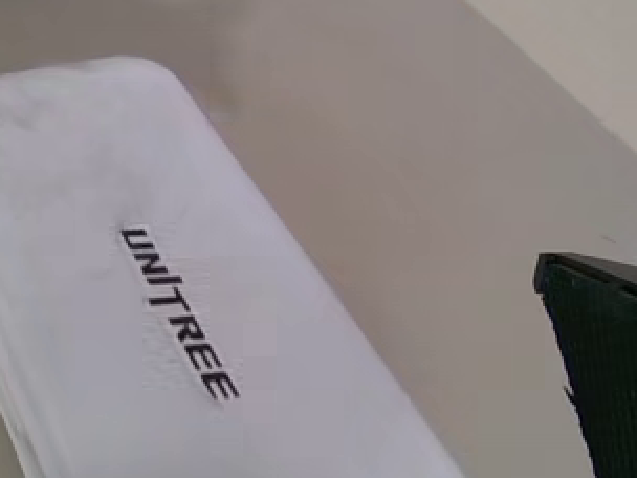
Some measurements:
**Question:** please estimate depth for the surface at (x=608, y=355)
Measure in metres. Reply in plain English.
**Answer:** Looks like 0.092 m.

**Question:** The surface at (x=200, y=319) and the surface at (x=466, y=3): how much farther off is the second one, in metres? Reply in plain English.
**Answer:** The surface at (x=466, y=3) is 0.231 m farther back.

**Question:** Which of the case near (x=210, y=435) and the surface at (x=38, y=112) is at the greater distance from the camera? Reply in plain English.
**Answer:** Farther: the surface at (x=38, y=112)

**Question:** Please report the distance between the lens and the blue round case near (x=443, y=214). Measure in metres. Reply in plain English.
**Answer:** I don't see a blue round case.

